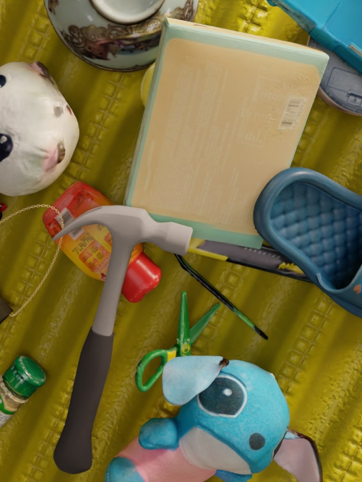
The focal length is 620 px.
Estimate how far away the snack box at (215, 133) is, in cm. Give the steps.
Endpoints: (247, 33), (197, 238)
Actual span ~ 19.7 cm
Apparent span = sqrt((247 - 197)**2 + (238 - 33)**2) = 211 px
Distance from the camera = focal length * actual span / apparent span = 620 * 19.7 / 211 = 57.9 cm
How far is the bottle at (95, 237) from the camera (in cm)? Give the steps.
Endpoints: (61, 195), (143, 297)
Actual span ~ 13.6 cm
Apparent span = sqrt((143 - 61)**2 + (297 - 195)**2) = 131 px
Distance from the camera = focal length * actual span / apparent span = 620 * 13.6 / 131 = 64.4 cm
